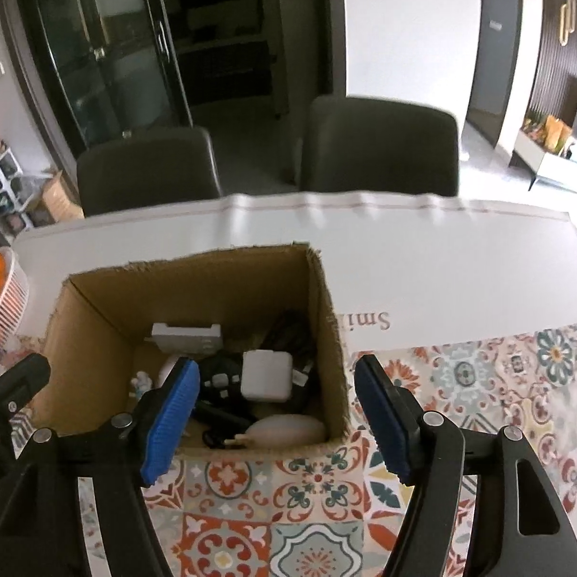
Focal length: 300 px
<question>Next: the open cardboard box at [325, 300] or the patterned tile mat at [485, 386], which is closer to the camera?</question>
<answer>the open cardboard box</answer>
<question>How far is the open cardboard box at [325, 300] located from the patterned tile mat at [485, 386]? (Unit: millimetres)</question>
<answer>approximately 257 mm</answer>
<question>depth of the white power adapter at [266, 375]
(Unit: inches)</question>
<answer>approximately 9.7 in</answer>
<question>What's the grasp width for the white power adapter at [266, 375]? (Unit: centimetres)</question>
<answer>approximately 4.3 cm</answer>
